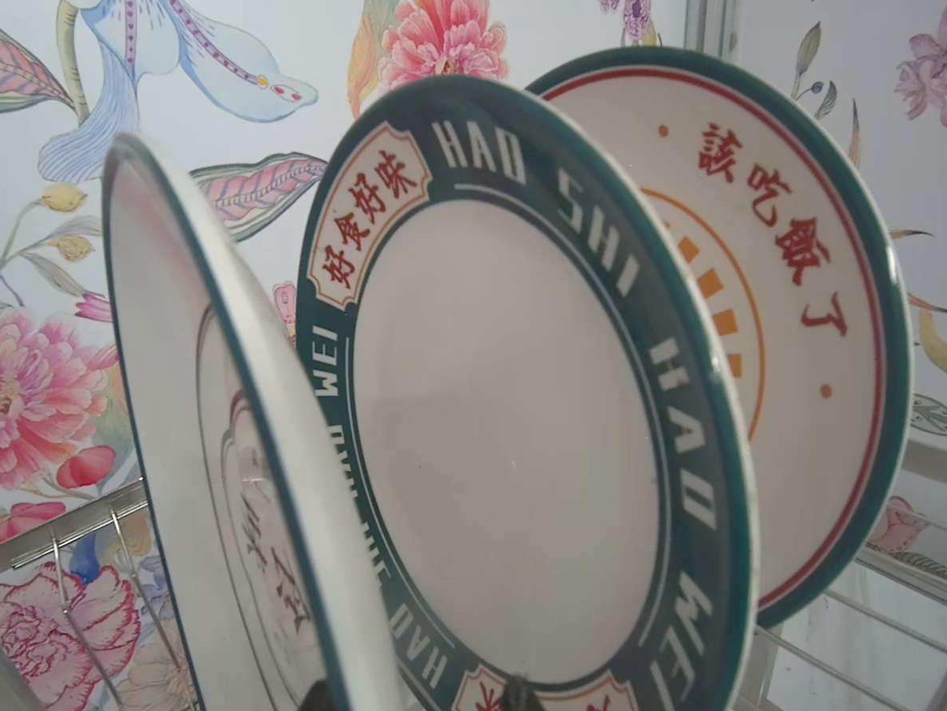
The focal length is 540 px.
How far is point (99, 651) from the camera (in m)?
0.44
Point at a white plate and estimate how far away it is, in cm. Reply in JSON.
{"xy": [754, 190], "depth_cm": 14.9}
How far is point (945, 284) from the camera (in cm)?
48.6
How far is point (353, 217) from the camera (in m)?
0.18
